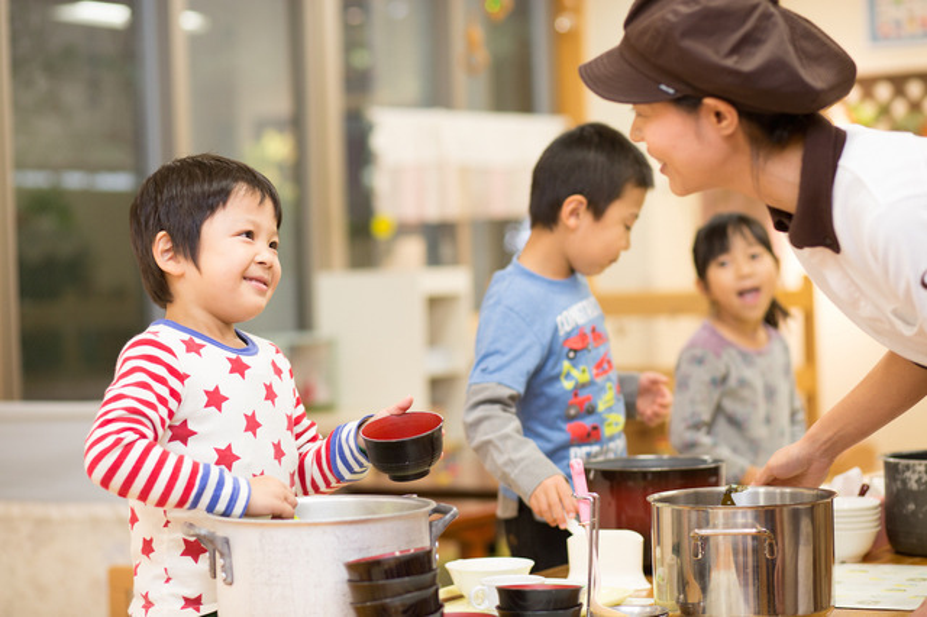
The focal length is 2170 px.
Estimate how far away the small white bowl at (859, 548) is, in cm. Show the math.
Edge pixels: (834, 534), (879, 534)
Real size ~ 5.8 cm
Size in pixels = 879 - 834 = 45 px
Depth = focal length * real size / size in pixels = 2170 * 5.8 / 45 = 279.7 cm
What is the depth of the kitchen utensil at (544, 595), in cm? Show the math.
Edge pixels: (497, 597), (580, 597)
Real size ~ 8.7 cm
Size in pixels = 580 - 497 = 83 px
Depth = focal length * real size / size in pixels = 2170 * 8.7 / 83 = 227.5 cm
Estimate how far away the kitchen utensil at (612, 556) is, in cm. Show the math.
Edge pixels: (568, 560), (643, 560)
Real size ~ 9.0 cm
Size in pixels = 643 - 568 = 75 px
Depth = focal length * real size / size in pixels = 2170 * 9.0 / 75 = 260.4 cm
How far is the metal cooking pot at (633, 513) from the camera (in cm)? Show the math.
Edge pixels: (586, 482), (724, 482)
Real size ~ 17.0 cm
Size in pixels = 724 - 586 = 138 px
Depth = focal length * real size / size in pixels = 2170 * 17.0 / 138 = 267.3 cm
